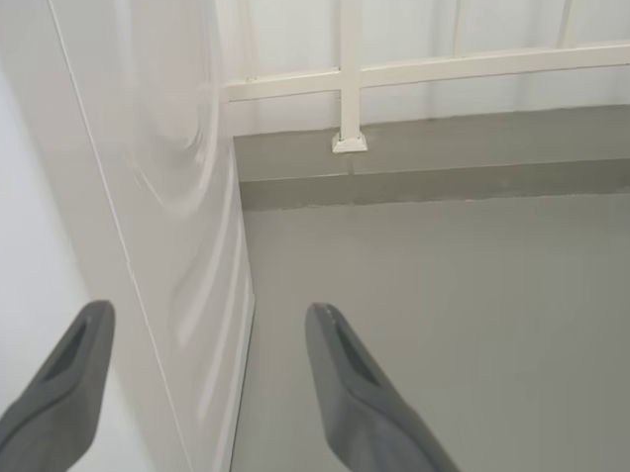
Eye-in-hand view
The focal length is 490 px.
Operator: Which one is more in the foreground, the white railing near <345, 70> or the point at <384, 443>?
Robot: That would be the point at <384, 443>.
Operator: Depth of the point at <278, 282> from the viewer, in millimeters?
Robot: I'd say 830 millimeters.
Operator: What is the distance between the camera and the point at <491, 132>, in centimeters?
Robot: Approximately 110.7 centimeters.
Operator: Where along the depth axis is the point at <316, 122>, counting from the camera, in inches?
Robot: Roughly 45.9 inches from the viewpoint.
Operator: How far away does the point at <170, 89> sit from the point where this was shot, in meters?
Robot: That's 0.364 meters.
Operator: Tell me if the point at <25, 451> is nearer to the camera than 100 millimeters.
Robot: yep
